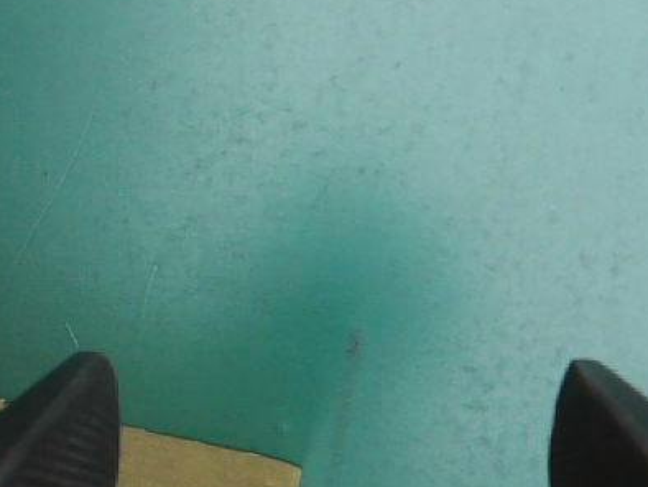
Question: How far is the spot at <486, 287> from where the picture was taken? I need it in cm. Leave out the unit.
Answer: 27.7

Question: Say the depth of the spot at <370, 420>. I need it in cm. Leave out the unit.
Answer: 27.9

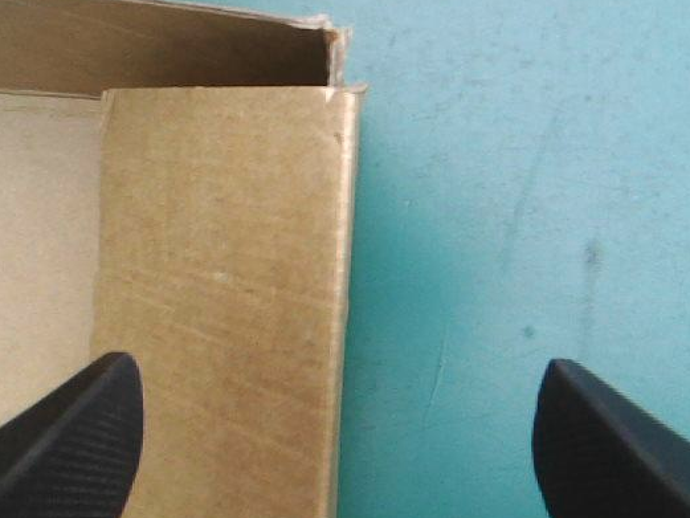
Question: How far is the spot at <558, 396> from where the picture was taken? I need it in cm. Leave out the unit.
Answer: 11.3

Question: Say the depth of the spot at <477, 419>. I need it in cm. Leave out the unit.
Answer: 26.2

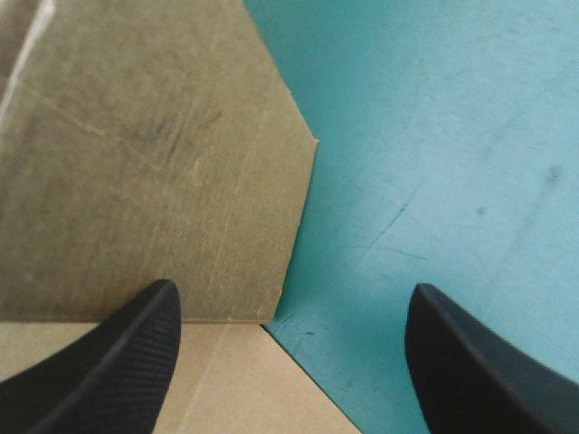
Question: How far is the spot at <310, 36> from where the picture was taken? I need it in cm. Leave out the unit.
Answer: 26.7

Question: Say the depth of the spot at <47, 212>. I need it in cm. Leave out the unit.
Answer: 8.6

